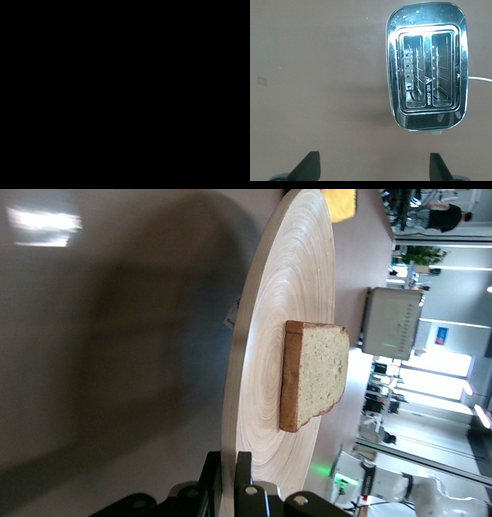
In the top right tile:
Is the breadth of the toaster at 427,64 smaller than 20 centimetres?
Yes
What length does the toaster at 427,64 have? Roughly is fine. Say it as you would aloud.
Twenty-four centimetres
